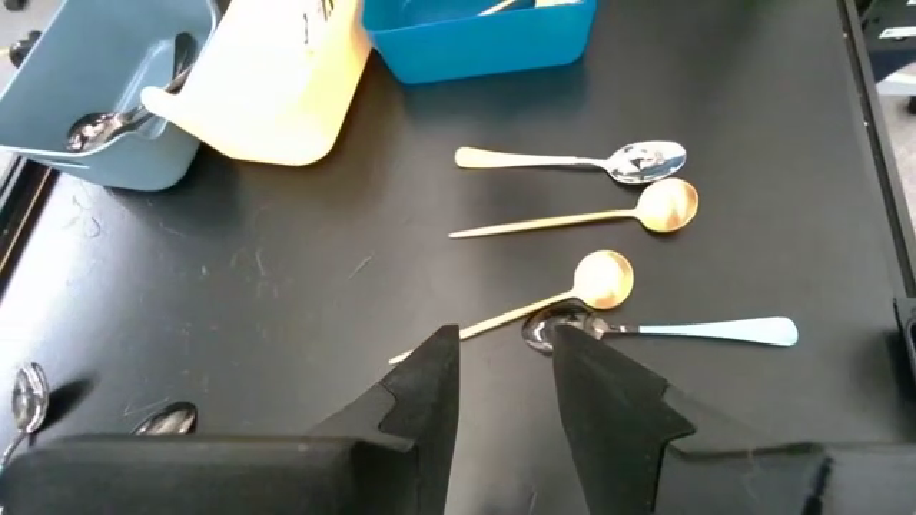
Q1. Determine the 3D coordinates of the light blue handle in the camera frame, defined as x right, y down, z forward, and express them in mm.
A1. 194, 43, 285

